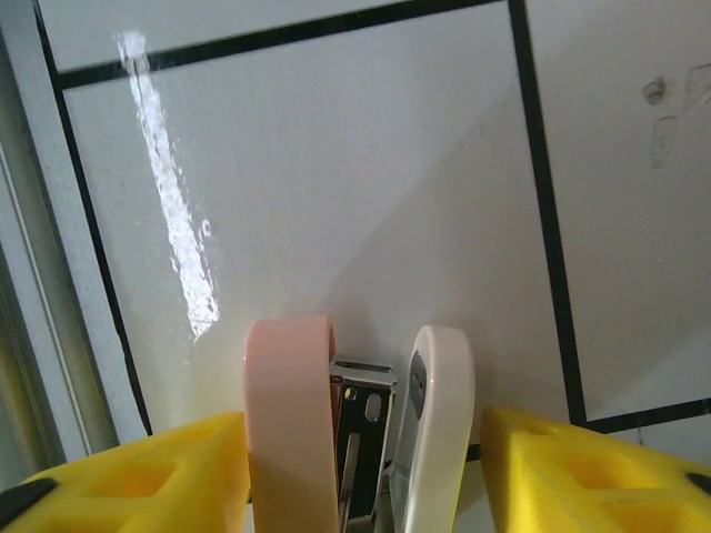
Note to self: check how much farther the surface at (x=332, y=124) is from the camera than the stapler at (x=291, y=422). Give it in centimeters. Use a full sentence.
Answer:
Along the optical axis, the surface at (x=332, y=124) is offset behind the stapler at (x=291, y=422) by 2.4 centimetres.
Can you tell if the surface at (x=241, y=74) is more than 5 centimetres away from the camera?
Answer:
yes
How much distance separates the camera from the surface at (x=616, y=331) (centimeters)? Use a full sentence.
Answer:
Along the camera's viewing axis, the surface at (x=616, y=331) is 10.0 centimetres out.
